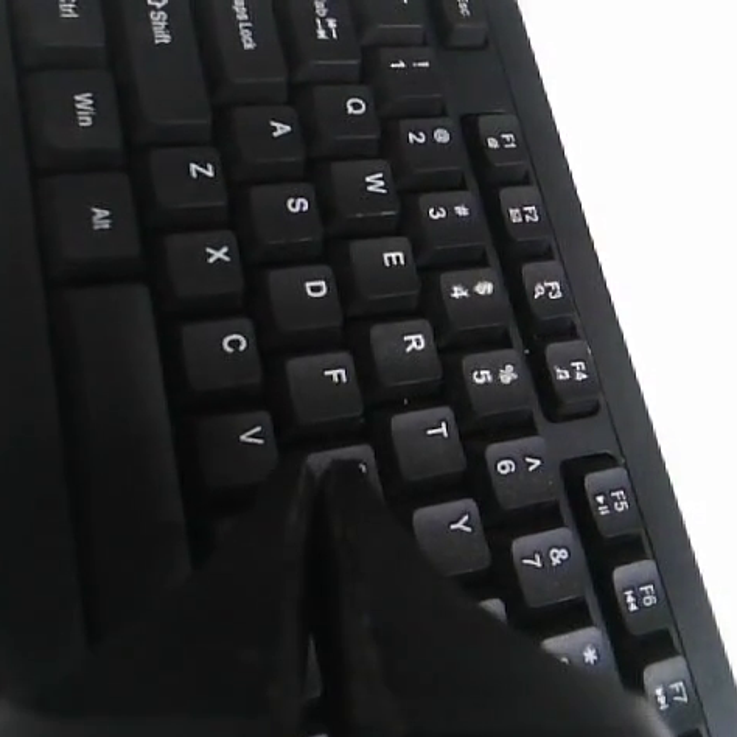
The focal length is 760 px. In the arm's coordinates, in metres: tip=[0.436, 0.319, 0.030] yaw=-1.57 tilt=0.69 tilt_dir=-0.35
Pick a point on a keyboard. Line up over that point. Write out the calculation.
Keyboard: pixel (247, 234)
Where the gripper would land: (277, 556)
Offset right in the picture ≈ -0.007 m
Offset up in the picture ≈ 0.064 m
Picture right, in the arm's axes = (cos(yaw), sin(yaw)) = (cos(-1.57), sin(-1.57)) = (0.001, -1.000)
Picture up, in the arm's axes = (-sin(yaw), cos(yaw)) = (1.000, 0.001)
Move = offset right × picture right + offset up × picture up = -0.007 × (0.001, -1.000) + 0.064 × (1.000, 0.001) = (0.064, 0.007) m
New position = tip + move = (0.436, 0.319) + (0.064, 0.007) = (0.500, 0.326) m
Length of the move = √(0.064² + 0.007²) = 0.064 m
Already lined up (within 0.02 m)? 0.064 ≥ 0.02, so no
